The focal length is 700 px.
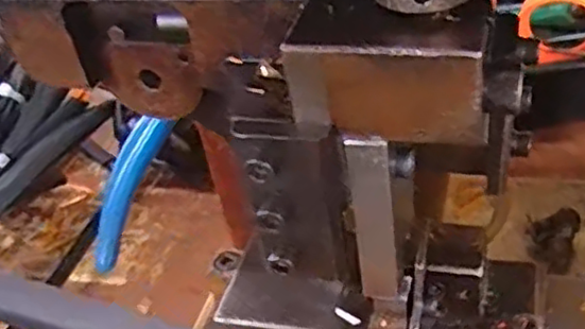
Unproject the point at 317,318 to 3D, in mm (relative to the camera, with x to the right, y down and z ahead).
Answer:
(11, 61, 274)

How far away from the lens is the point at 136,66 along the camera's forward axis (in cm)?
26.6

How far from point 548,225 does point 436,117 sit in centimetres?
26.6

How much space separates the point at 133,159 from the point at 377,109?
0.185 m

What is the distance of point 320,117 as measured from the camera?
0.670ft

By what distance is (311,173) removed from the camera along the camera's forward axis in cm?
21.2

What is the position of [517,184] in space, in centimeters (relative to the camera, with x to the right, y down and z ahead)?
(15.8, 1.4, 47.6)

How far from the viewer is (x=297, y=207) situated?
8.63 inches

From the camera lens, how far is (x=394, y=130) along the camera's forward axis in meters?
0.197

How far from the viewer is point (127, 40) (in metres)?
0.256

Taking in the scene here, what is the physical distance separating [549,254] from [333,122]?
26.4cm

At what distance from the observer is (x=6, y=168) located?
0.503m

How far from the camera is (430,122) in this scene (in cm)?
19.3

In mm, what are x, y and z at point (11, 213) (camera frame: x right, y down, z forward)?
(-214, 39, 562)

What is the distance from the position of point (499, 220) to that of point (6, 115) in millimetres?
393

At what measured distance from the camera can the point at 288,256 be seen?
0.758 ft
